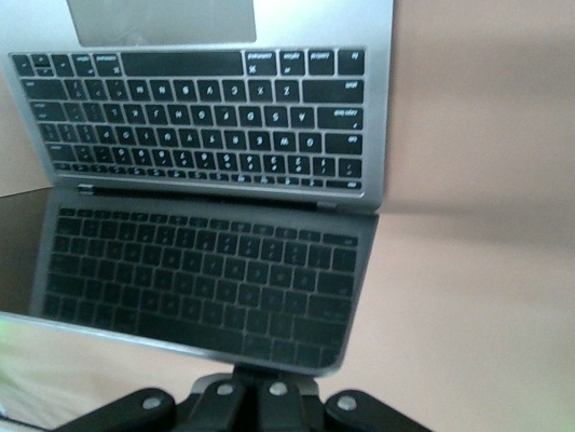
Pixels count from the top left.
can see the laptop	True.
